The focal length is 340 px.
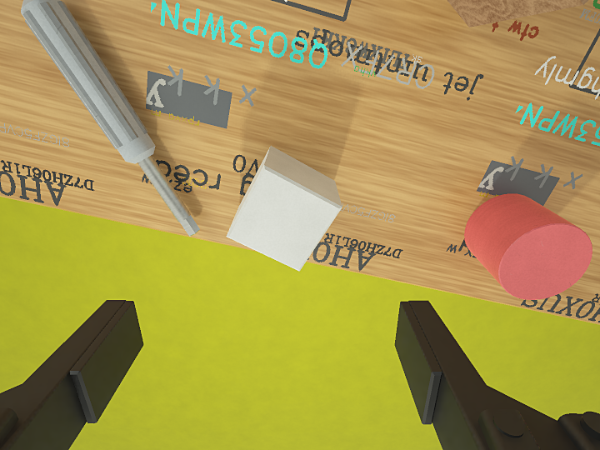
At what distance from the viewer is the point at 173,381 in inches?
55.71

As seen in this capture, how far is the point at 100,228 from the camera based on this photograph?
1.111m

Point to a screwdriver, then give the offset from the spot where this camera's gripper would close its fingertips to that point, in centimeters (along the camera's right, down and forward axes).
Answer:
(100,95), offset (-8.1, -8.6, 5.6)

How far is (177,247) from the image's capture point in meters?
1.142

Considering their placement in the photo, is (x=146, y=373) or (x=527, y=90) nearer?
(x=527, y=90)

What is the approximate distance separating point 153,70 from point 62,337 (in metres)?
1.507

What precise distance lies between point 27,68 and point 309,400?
5.081ft

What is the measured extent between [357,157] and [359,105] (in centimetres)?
2.6

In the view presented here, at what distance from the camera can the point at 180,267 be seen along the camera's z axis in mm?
1176

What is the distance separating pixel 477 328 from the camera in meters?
1.291

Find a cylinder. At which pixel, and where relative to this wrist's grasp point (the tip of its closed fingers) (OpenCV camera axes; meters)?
(527, 247), offset (0.116, -0.018, 0.063)

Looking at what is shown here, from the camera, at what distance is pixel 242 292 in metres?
1.221

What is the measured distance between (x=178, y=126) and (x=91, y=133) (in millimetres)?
46

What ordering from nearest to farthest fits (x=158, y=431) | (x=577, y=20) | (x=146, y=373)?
(x=577, y=20)
(x=146, y=373)
(x=158, y=431)

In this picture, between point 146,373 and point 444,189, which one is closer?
point 444,189

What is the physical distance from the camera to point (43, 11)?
14.0 cm

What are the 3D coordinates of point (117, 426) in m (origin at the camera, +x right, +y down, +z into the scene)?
(-0.818, 0.904, 1.540)

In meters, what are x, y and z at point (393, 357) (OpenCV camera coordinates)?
(0.371, 0.522, 1.355)

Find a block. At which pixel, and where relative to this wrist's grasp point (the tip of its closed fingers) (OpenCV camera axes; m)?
(286, 210), offset (0.003, -0.035, 0.055)

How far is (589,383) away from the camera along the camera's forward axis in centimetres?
141.8
